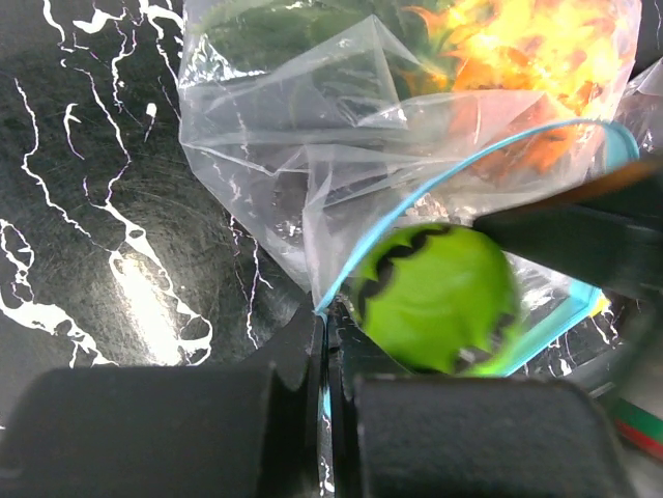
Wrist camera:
Judge whether the zip-top bag near (269, 156) lies more than 50 cm away from the camera.
nope
Judge whether the black table near (83, 208) lies more than 8 cm away from the camera.
yep
Judge whether the spot at (332, 106) lies more than 9.3 cm away from the camera.
yep
Judge whether the spot at (165, 228) lies more than 10 cm away from the camera.
yep
Judge whether the spot at (395, 54) lies more than 34 cm away from the camera.
nope
